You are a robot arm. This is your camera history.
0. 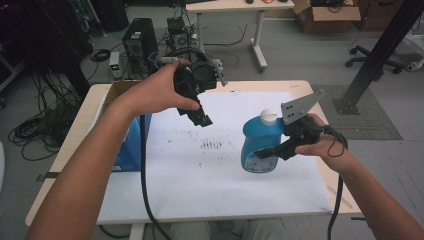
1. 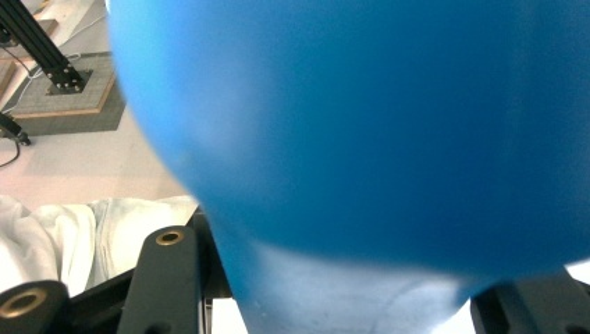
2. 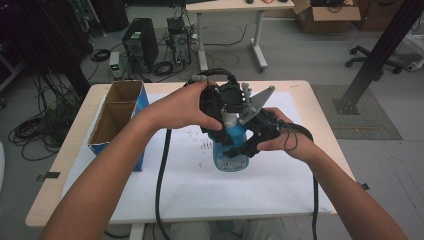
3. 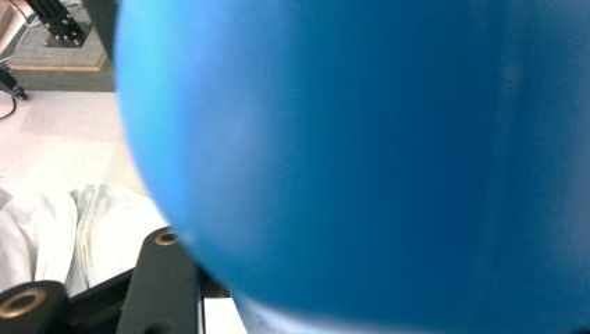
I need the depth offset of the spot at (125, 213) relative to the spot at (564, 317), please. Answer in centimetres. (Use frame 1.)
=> From the viewpoint, the spot at (125, 213) is farther than the spot at (564, 317) by approximately 42.4 centimetres.
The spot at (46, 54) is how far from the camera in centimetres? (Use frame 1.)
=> The spot at (46, 54) sits 128.7 centimetres from the camera.
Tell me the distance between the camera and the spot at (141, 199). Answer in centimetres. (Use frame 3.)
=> The spot at (141, 199) is at a depth of 46.1 centimetres.
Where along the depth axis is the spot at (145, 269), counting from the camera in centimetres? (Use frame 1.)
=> Along the camera's viewing axis, the spot at (145, 269) is 6.7 centimetres out.
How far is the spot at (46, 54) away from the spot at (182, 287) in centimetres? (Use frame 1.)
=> A string stretched from the spot at (46, 54) to the spot at (182, 287) would measure 168.3 centimetres.
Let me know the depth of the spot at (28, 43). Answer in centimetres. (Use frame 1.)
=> The spot at (28, 43) lies at roughly 123.6 centimetres from the camera.
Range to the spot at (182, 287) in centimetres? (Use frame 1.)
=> The spot at (182, 287) sits 6.2 centimetres from the camera.
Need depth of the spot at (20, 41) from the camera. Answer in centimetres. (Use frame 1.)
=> The image puts the spot at (20, 41) at a depth of 122.7 centimetres.
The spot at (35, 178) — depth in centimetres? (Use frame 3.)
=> The spot at (35, 178) has a depth from the camera of 103.2 centimetres.
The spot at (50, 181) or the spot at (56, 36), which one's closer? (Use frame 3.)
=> Of the spot at (50, 181) and the spot at (56, 36), the one nearer the lens is the spot at (50, 181).
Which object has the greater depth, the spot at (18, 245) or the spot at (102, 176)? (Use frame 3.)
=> Between the spot at (18, 245) and the spot at (102, 176), the object deeper in the scene is the spot at (102, 176).
